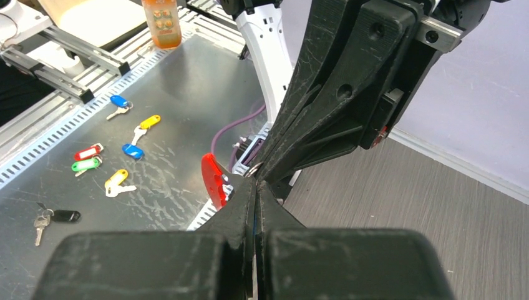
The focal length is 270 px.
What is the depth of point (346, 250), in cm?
3.3
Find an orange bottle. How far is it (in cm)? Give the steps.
Position in the image: (168, 28)
Endpoints: (148, 25), (178, 20)
Apparent size = √((178 - 148)² + (25 - 20)²) = 30 px
Real size ≈ 7.6 cm
Depth = focal length · real size / apparent size = 270 · 7.6 / 30 = 68.4 cm
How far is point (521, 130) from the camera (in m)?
0.573
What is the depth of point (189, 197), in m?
0.523
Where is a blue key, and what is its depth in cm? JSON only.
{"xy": [133, 151], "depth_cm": 55.4}
